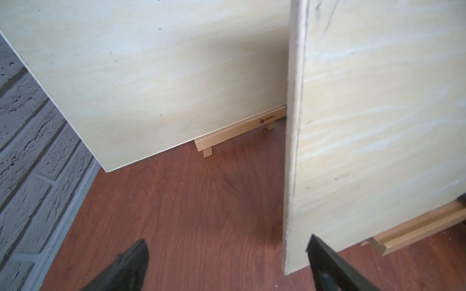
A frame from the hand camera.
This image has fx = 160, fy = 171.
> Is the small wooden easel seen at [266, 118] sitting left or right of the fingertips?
right
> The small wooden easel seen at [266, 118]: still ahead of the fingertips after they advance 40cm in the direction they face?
no
